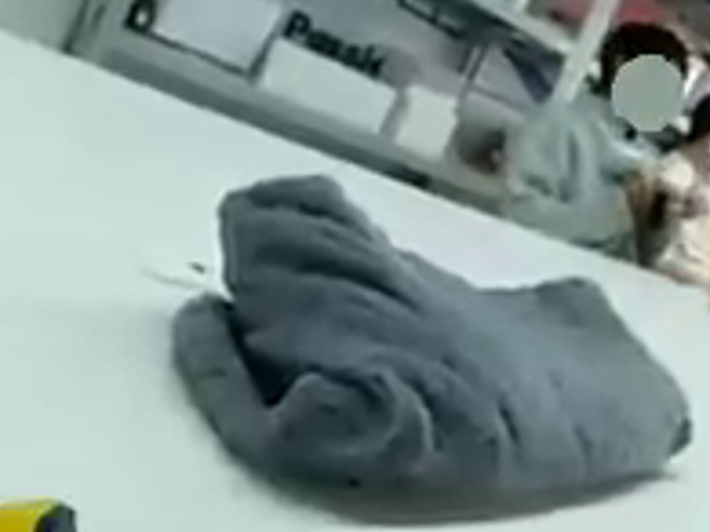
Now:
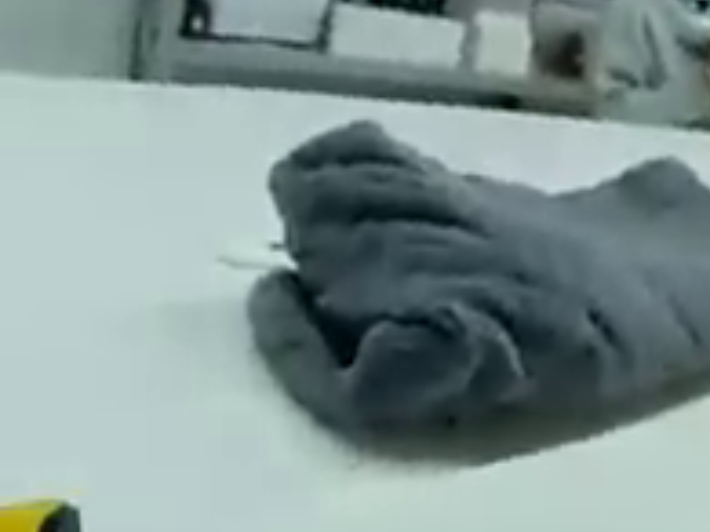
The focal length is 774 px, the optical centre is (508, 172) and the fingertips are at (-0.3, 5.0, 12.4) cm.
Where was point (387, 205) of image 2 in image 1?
[334, 263]
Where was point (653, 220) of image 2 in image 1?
[564, 333]
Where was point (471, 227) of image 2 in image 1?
[406, 302]
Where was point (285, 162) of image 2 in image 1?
[239, 194]
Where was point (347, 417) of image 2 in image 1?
[263, 457]
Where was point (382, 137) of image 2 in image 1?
[338, 196]
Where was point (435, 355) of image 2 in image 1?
[356, 416]
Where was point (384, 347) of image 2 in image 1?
[311, 398]
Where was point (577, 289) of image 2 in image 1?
[492, 383]
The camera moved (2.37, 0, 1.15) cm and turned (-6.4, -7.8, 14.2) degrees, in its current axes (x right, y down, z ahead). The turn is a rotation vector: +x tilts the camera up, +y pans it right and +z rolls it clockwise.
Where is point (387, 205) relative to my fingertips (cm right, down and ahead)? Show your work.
Match in image 1: (334, 263)
Lens distortion: small
Corrected for the turn = (334, 263) rotated by (6.4, 7.8, -14.2) degrees = (458, 202)
Parallax in x = 458 − 387 = 71 px
Pixels from centre = 458 − 508 = -50 px
Depth = (focal length × move right − pixels from centre × move ahead) ÷ parallax = (774 × 2.37 − (-50) × 1.15) ÷ 71 = (1834.38 − (-57.5)) ÷ 71 = 1891.88 ÷ 71 = 26.6 cm
Right of the camera = (x − centre x) × depth ÷ focal length = (387 − 508) × 26.6 ÷ 774 = -4.2 cm
Down from the camera = (y − centre y) × depth ÷ focal length = (205 − 172) × 26.6 ÷ 774 = 1.1 cm
Offset = (right, down, depth) − fingertips = (-4.2, 1.1, 26.6) − (-0.3, 5.0, 12.4) = (-3.9, -3.9, 14.2) cm
Between the fingers? no
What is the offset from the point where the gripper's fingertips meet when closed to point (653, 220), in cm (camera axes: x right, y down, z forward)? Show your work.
Match in image 1: (564, 333)
Lens distortion: small
Corrected for the turn = (564, 333) rotated by (6.4, 7.8, -14.2) degrees = (697, 216)
Parallax in x = 697 − 653 = 44 px
Pixels from centre = 697 − 508 = 189 px
Depth = (focal length × move right − pixels from centre × move ahead) ÷ parallax = (774 × 2.37 − 189 × 1.15) ÷ 44 = (1834.38 − 217.35) ÷ 44 = 1617.03 ÷ 44 = 36.8 cm
Right of the camera = (x − centre x) × depth ÷ focal length = (653 − 508) × 36.8 ÷ 774 = 6.9 cm
Down from the camera = (y − centre y) × depth ÷ focal length = (220 − 172) × 36.8 ÷ 774 = 2.3 cm
Offset = (right, down, depth) − fingertips = (6.9, 2.3, 36.8) − (-0.3, 5.0, 12.4) = (7.2, -2.7, 24.4) cm
Between the fingers? no
